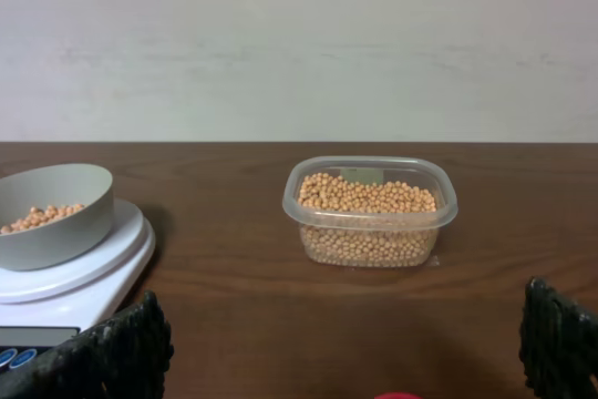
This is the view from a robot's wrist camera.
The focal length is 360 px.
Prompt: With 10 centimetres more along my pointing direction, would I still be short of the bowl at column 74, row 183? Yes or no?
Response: yes

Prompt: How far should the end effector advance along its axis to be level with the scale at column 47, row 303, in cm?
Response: 15.4 centimetres

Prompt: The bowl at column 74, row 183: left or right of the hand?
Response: left

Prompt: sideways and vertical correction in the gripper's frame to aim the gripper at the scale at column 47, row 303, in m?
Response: 0.236 metres left, then 0.127 metres down

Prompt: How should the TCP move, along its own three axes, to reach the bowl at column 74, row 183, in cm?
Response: 26.6 centimetres left, then 6.5 centimetres down, then 26.0 centimetres forward

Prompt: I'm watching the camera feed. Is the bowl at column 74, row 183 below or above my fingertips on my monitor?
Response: above

